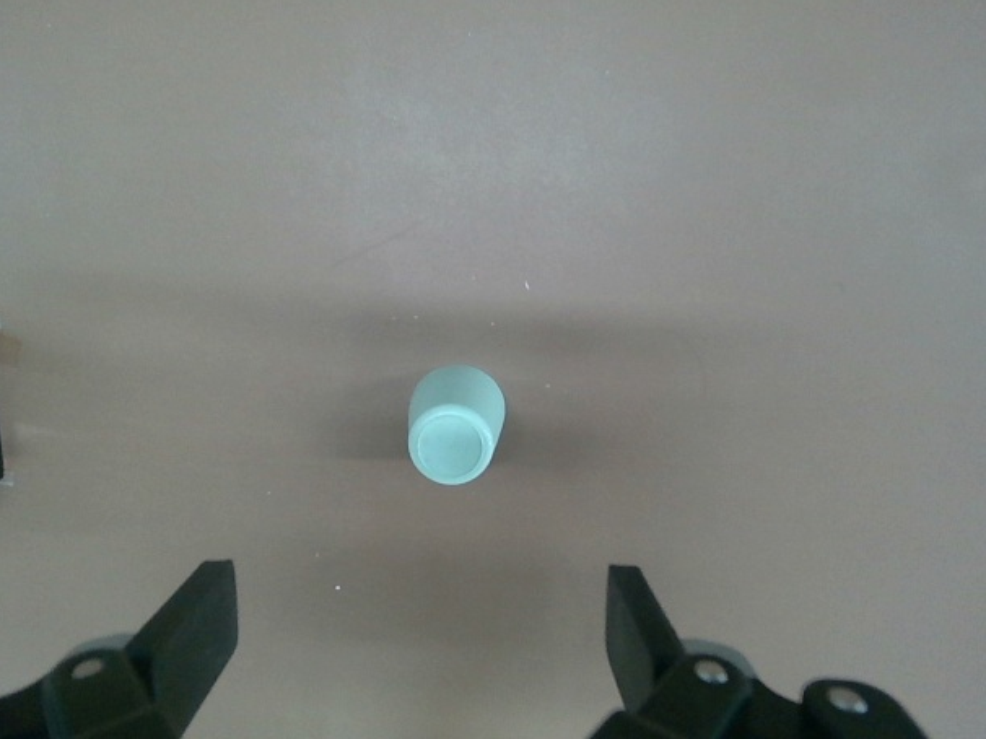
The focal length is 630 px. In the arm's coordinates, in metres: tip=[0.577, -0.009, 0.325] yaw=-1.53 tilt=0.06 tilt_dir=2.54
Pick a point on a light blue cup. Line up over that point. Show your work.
Light blue cup: at (456, 414)
Going straight down, the gripper lands at: (467, 356)
Gap right in the image ≈ -0.006 m
Gap up in the image ≈ -0.024 m
Image right, in the arm's axes = (cos(yaw), sin(yaw)) = (cos(-1.53), sin(-1.53)) = (0.041, -0.999)
Image up, in the arm's axes = (-sin(yaw), cos(yaw)) = (0.999, 0.041)
Move = gap right × image right + gap up × image up = -0.006 × (0.041, -0.999) + (-0.024) × (0.999, 0.041) = (-0.024, 0.005) m
New position = tip + move = (0.577, -0.009) + (-0.024, 0.005) = (0.553, -0.004) m
Length of the move = √((-0.024)² + 0.005²) = 0.025 m
Already lined up (within 0.02 m)? 0.025 ≥ 0.02, so no
